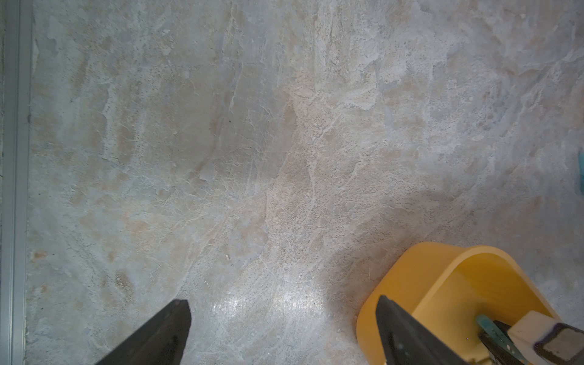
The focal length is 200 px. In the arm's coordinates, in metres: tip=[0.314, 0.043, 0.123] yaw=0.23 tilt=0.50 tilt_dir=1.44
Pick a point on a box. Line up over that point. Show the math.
Box: at (410, 277)
Spot straight below the gripper: (264, 243)
Error right in the image: about 0.129 m
Error up in the image: about -0.026 m
Image right, in the arm's axes = (cos(yaw), sin(yaw)) = (cos(0.23), sin(0.23)) = (0.974, 0.228)
Image up, in the arm's axes = (-sin(yaw), cos(yaw)) = (-0.228, 0.974)
Move = error right * image right + error up * image up = 0.129 * (0.974, 0.228) + (-0.026) * (-0.228, 0.974) = (0.132, 0.004) m
Goal = tip + move = (0.314, 0.043) + (0.132, 0.004) = (0.446, 0.047) m
Length of the move = sqrt(0.132^2 + 0.004^2) = 0.132 m
Lined up already (within 0.02 m)? 0.132 >= 0.02, so no
